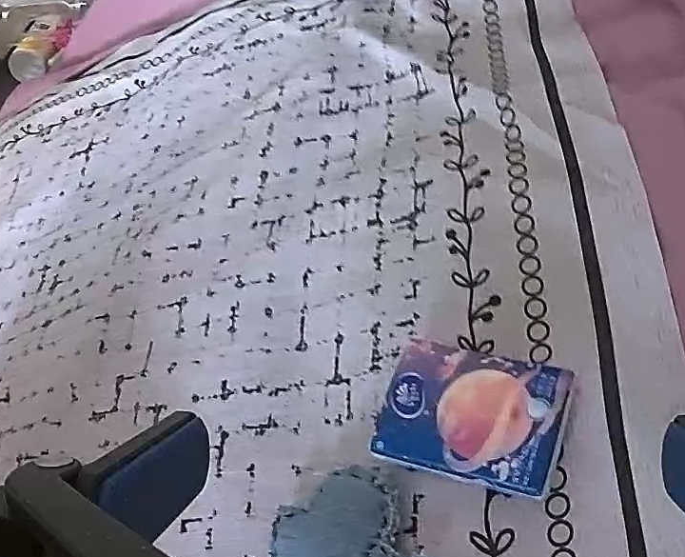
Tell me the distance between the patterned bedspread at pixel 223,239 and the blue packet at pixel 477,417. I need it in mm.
The Euclidean distance from the patterned bedspread at pixel 223,239 to the blue packet at pixel 477,417 measures 211 mm.

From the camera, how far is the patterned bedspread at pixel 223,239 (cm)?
In this image, the depth of the patterned bedspread at pixel 223,239 is roughly 41.9 cm.

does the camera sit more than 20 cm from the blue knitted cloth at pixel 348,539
yes

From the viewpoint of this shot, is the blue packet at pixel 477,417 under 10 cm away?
no

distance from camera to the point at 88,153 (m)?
The z-distance from the camera to the point at 88,153 is 0.597 m.

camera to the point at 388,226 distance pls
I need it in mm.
From the lens, the point at 388,226 is about 368 mm away.

